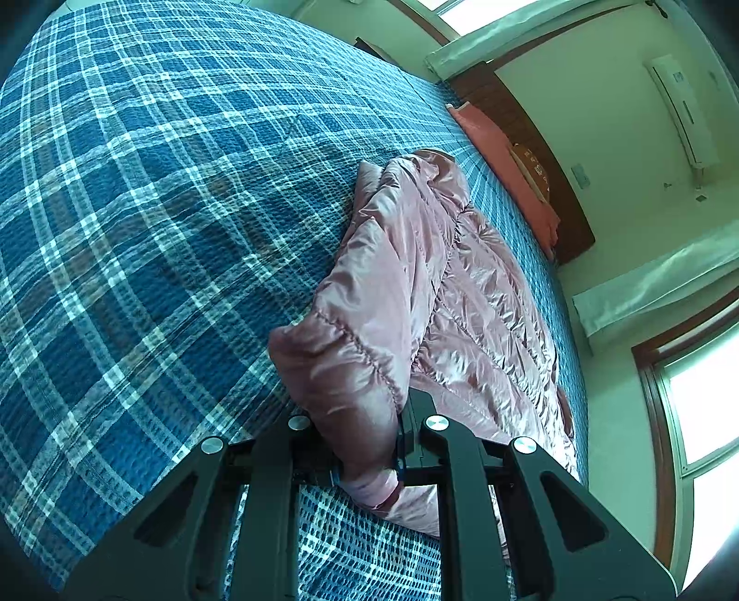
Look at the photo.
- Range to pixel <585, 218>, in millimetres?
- 1469 millimetres.
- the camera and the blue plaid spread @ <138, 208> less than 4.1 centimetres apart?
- nope
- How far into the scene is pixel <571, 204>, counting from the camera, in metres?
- It's 1.456 metres away.
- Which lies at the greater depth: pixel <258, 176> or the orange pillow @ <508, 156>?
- It's the orange pillow @ <508, 156>.
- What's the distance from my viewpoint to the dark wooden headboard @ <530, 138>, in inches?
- The camera is 52.7 inches from the dark wooden headboard @ <530, 138>.
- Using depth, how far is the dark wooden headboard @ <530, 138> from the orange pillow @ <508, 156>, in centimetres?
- approx 41.2 centimetres
